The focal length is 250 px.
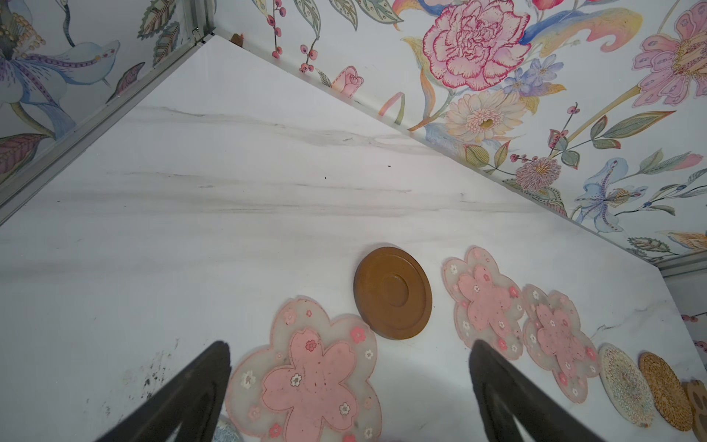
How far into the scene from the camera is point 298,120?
1.322 ft

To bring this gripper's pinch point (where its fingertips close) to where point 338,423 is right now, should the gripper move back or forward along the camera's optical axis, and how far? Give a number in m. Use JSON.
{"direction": "forward", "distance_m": 0.149}

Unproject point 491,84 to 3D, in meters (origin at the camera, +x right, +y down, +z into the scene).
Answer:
(0.250, -0.216, 0.437)

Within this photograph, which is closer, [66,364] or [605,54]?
[66,364]

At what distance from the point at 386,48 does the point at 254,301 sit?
1.393 feet

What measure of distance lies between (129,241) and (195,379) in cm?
24.7

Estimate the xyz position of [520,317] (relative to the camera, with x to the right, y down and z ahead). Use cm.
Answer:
(26.6, 14.9, 38.5)

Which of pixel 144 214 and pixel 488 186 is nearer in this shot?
pixel 144 214

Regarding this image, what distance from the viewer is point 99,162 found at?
270mm

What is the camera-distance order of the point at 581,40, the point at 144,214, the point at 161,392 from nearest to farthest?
1. the point at 161,392
2. the point at 144,214
3. the point at 581,40

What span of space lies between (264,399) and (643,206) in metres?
0.828

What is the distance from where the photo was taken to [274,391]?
23.6cm

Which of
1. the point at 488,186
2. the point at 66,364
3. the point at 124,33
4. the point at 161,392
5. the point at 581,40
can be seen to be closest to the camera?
the point at 161,392

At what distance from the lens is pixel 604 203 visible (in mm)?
575

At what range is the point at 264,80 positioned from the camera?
1.364 feet

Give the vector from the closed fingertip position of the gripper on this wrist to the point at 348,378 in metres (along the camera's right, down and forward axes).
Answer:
(-0.001, 0.112, 0.169)

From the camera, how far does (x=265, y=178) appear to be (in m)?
0.335

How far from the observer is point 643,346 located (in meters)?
0.465

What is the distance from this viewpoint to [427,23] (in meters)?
0.392

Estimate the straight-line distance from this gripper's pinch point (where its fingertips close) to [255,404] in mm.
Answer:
193

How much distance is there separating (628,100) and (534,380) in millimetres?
450

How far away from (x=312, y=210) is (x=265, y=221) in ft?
0.204

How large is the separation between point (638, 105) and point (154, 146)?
735 millimetres

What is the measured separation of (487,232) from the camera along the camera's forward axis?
0.448 meters

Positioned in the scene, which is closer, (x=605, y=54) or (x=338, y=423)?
(x=338, y=423)

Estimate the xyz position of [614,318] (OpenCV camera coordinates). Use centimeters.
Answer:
(50.4, 18.3, 47.1)

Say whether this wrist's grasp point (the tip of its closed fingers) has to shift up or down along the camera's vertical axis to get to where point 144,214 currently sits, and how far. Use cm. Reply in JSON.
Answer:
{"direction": "up", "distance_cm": 5.1}
